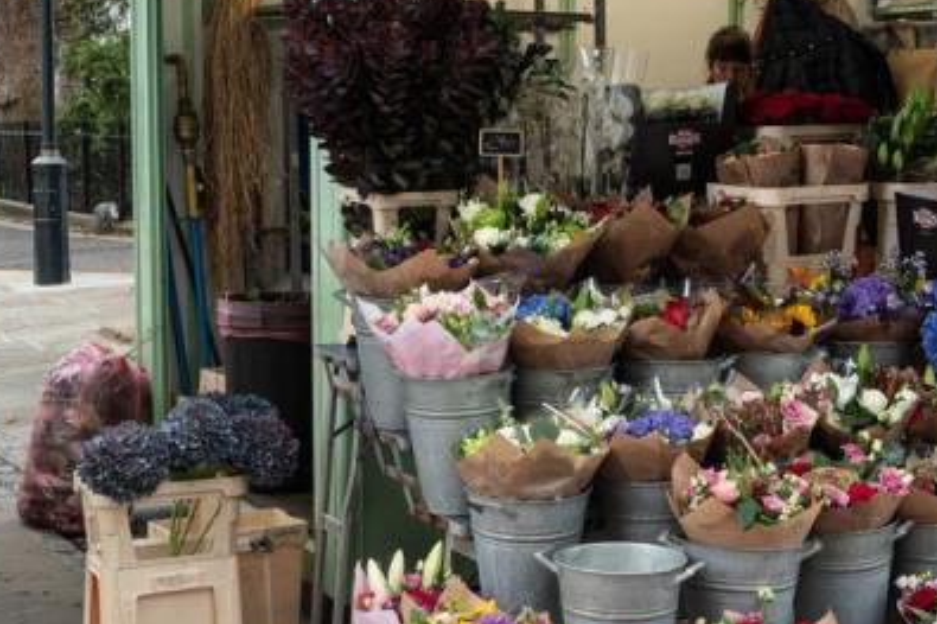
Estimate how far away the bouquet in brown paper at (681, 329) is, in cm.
482.0
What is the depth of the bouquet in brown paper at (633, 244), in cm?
522.7
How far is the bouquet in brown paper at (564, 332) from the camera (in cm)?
473.4
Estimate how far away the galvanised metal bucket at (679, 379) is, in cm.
484.4
